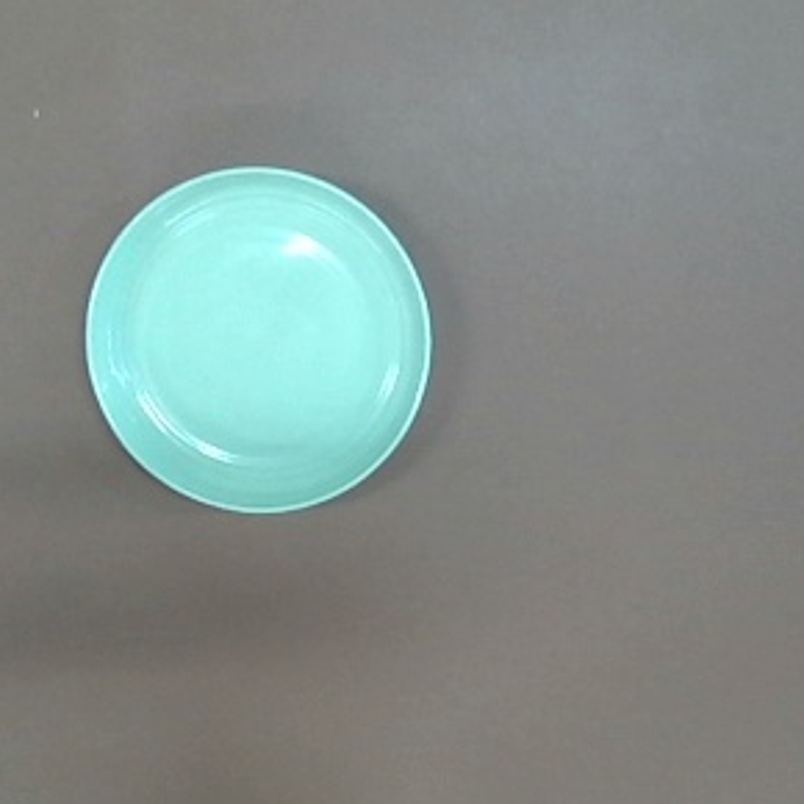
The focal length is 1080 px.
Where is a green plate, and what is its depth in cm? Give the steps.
Pixel: (259, 339)
Edge pixels: (260, 167), (260, 514)
Size in the image = 514 - 167 = 347 px
Real size ~ 20.0 cm
Distance = focal length * real size / size in the image = 1080 * 20.0 / 347 = 62.2 cm
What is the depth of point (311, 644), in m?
0.675
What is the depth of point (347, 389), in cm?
63.9
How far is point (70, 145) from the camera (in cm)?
62.0
